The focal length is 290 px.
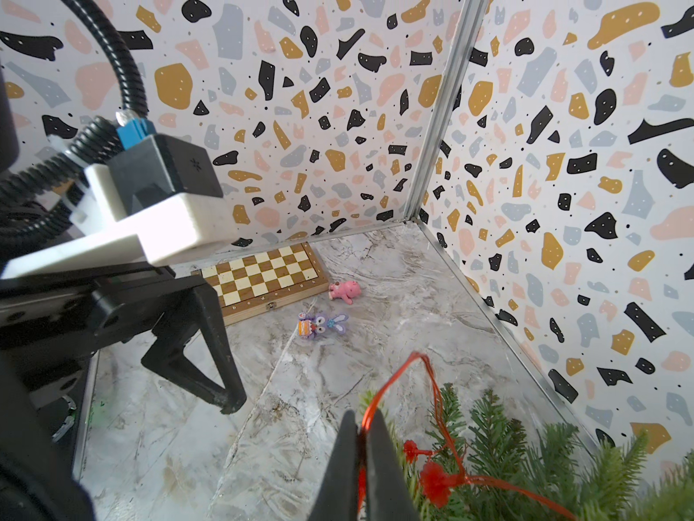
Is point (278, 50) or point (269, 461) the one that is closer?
point (269, 461)

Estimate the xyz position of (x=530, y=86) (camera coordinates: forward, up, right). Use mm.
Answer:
(492, 285, 322)

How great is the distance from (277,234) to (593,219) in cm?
65.4

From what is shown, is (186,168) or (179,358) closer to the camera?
(186,168)

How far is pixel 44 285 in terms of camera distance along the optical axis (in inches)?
5.23

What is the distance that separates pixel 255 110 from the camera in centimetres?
55.9

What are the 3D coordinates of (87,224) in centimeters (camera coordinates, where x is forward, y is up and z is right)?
(13.4, 1.5, -11.3)

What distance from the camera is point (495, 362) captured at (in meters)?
0.554

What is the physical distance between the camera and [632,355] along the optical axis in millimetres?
425

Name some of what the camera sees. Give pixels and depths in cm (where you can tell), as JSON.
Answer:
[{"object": "brown-and-cream wooden chessboard", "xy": [264, 274], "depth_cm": 60.1}, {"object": "string lights", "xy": [372, 409]}]

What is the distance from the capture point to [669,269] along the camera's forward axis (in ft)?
1.211

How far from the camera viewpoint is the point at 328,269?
2.189 ft

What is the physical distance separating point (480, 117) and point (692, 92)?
12.57 inches

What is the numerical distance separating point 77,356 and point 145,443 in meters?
0.359

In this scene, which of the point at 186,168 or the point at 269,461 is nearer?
the point at 186,168

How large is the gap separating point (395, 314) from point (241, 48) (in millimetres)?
525

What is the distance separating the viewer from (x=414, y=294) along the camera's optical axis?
64.8 cm

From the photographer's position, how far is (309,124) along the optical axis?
1.999ft
